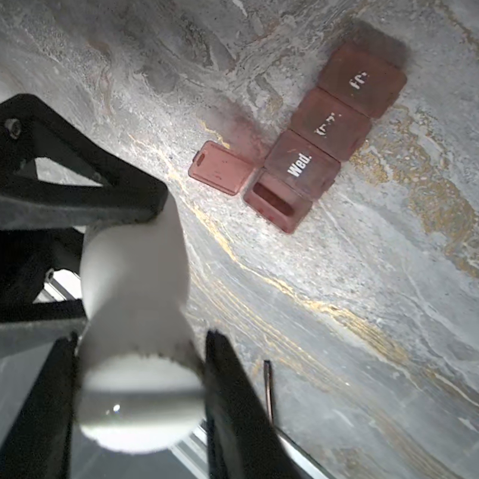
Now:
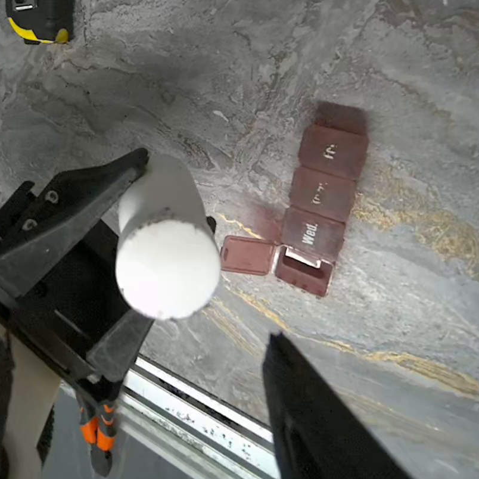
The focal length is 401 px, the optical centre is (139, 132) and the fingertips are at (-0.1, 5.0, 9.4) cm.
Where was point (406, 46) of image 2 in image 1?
out of view
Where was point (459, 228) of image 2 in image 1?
[456, 204]
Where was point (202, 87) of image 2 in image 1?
out of view
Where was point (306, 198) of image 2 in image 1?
[310, 126]
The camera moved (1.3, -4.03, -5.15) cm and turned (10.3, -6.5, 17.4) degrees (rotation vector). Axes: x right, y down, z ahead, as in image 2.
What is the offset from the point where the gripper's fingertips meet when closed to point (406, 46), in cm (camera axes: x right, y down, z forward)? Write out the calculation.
Match in image 1: out of view, so can't triangulate
Estimated depth ≈ 25.8 cm
Right of the camera ≈ 17.3 cm
Down from the camera ≈ -5.2 cm
Offset = (right, down, depth) - fingertips = (17.3, -5.2, 25.8) - (-0.1, 5.0, 9.4) = (17.4, -10.2, 16.4) cm
Between the fingers? no
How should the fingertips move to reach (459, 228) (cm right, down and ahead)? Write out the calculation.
Match in image 1: (456, 204)
Lens distortion: small
With the camera's turn undone = (456, 204) rotated by (-10.3, 6.5, -17.4) degrees = (568, 171)
Shift in x = 568 - 459 = 109 px
Pixels from centre = 568 - 139 = 429 px
Depth = (focal length * move right - pixels from centre * move ahead) / shift = (401 * 1.3 - 429 * (-5.15)) / 109 = (521.3 - (-2209.35)) / 109 = 2730.65 / 109 = 25.1 cm
Right of the camera ≈ 20.2 cm
Down from the camera ≈ 5.6 cm
Offset = (right, down, depth) - fingertips = (20.2, 5.6, 25.1) - (-0.1, 5.0, 9.4) = (20.3, 0.6, 15.7) cm
Between the fingers? no
